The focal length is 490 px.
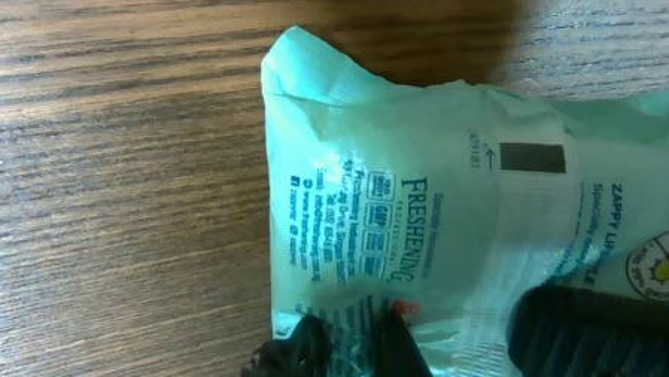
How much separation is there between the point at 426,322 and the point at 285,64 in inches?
2.13

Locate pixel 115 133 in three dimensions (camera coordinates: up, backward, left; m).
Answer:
(0.010, -0.084, 0.038)

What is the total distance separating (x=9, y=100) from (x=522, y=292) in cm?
9.3

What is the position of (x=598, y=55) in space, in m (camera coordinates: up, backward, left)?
(0.031, -0.109, -0.062)

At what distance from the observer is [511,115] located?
0.082 m

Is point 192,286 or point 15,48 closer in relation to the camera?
point 15,48

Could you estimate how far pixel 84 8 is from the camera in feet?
0.245

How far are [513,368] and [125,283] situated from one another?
3.13 inches

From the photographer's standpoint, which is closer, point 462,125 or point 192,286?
point 462,125

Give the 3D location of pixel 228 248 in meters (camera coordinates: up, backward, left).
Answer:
(-0.012, -0.101, 0.022)

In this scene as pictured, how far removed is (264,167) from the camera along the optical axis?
9.6 cm

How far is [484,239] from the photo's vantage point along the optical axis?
3.20 inches

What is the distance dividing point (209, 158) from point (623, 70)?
99 millimetres

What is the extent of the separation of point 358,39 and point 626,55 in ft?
0.228

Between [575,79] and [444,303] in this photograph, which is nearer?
[444,303]

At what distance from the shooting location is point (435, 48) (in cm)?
9.6

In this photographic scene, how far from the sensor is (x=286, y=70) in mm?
84

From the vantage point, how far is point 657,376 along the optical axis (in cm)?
7.3

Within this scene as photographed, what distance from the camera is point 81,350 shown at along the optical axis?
0.327 ft

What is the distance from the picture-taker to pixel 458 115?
8.1 cm

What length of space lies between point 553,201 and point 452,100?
0.080 feet
